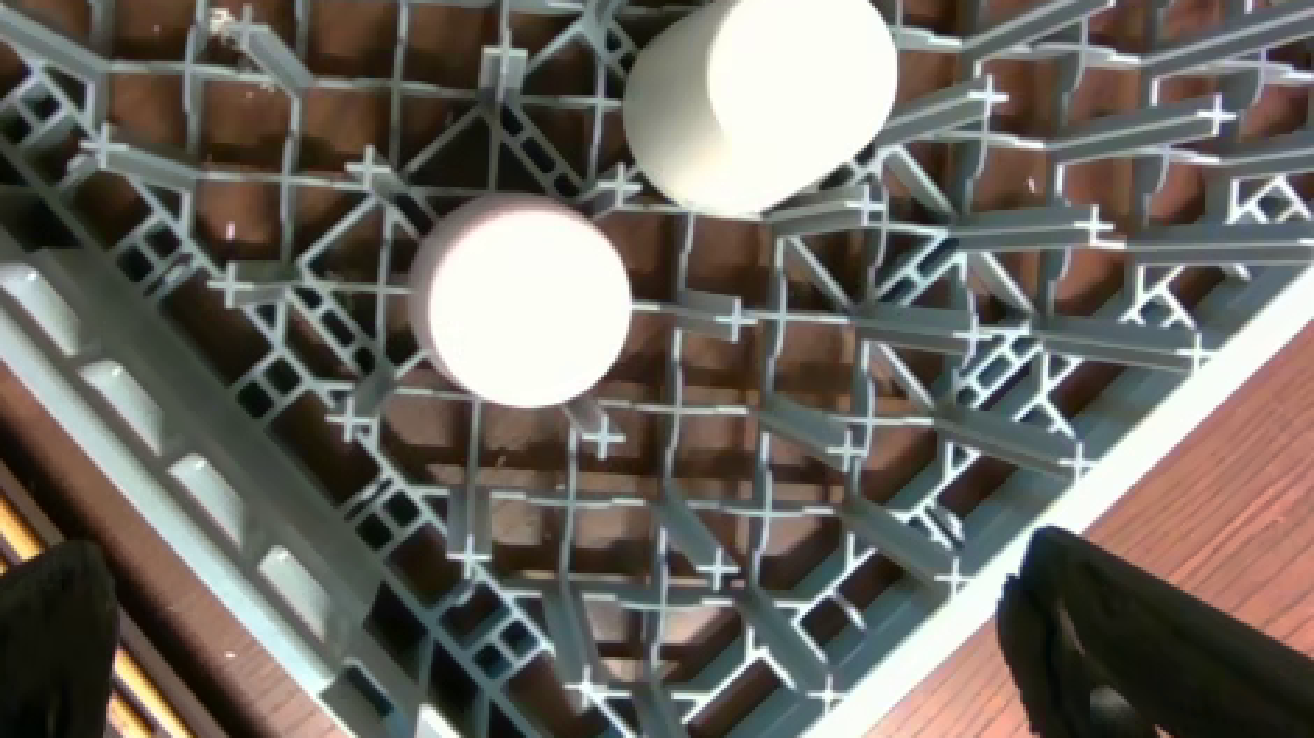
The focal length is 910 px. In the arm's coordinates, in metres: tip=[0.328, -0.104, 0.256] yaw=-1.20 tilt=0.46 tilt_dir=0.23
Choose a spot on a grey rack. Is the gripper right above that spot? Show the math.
Grey rack: at (1189, 46)
Spot straight below the gripper: (500, 393)
Error right in the image ≈ 0.268 m
Error up in the image ≈ 0.138 m
Image right, in the arm's axes = (cos(yaw), sin(yaw)) = (cos(-1.20), sin(-1.20)) = (0.362, -0.932)
Image up, in the arm's axes = (-sin(yaw), cos(yaw)) = (0.932, 0.362)
Move = error right · image right + error up · image up = 0.268 · (0.362, -0.932) + 0.138 · (0.932, 0.362) = (0.226, -0.200) m
Goal = tip + move = (0.328, -0.104) + (0.226, -0.200) = (0.554, -0.304) m
Distance to move = √(0.226² + (-0.200)²) = 0.302 m
Lined up (within 0.02 m)? 0.302 ≥ 0.02, so no
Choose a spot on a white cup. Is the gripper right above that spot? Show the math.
White cup: at (761, 82)
Spot straight below the gripper: (500, 393)
Error right in the image ≈ 0.071 m
Error up in the image ≈ 0.098 m
Image right, in the arm's axes = (cos(yaw), sin(yaw)) = (cos(-1.20), sin(-1.20)) = (0.362, -0.932)
Image up, in the arm's axes = (-sin(yaw), cos(yaw)) = (0.932, 0.362)
Move = error right · image right + error up · image up = 0.071 · (0.362, -0.932) + 0.098 · (0.932, 0.362) = (0.117, -0.031) m
Goal = tip + move = (0.328, -0.104) + (0.117, -0.031) = (0.445, -0.135) m
Distance to move = √(0.117² + (-0.031)²) = 0.121 m
Lined up (within 0.02 m)? 0.121 ≥ 0.02, so no
